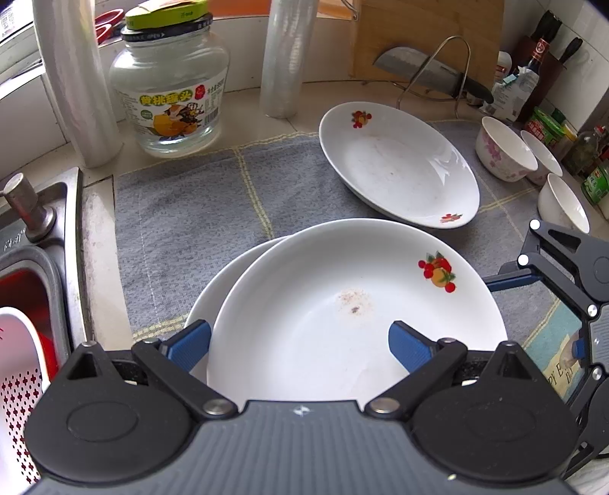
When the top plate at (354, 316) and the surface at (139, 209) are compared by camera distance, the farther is the surface at (139, 209).
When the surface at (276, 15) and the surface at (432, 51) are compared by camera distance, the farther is the surface at (432, 51).
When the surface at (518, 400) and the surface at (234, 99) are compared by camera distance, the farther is the surface at (234, 99).
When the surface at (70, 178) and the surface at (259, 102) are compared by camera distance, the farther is the surface at (259, 102).
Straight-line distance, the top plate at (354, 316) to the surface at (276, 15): 0.272 meters.
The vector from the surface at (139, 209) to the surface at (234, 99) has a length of 0.194 meters.
